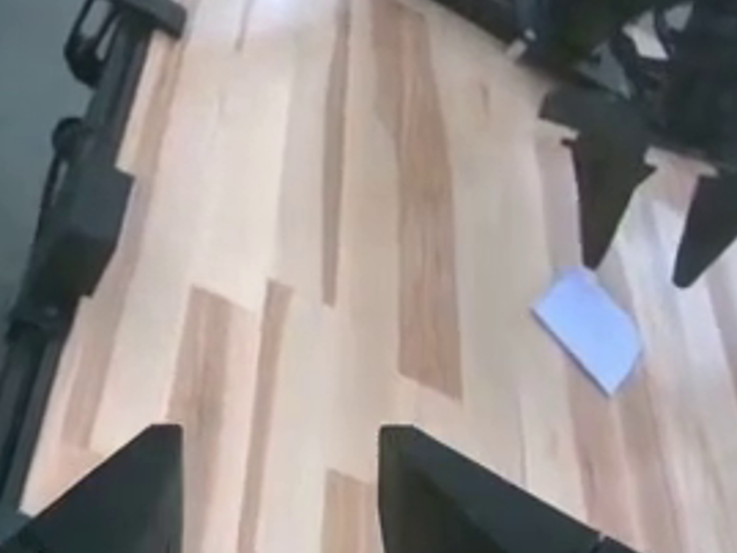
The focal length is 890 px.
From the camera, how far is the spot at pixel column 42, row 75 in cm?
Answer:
166.0 cm.
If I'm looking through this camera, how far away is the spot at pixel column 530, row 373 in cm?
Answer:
58.3 cm.
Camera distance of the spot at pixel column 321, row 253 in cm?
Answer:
52.7 cm.
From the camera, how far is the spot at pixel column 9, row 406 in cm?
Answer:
36.2 cm.
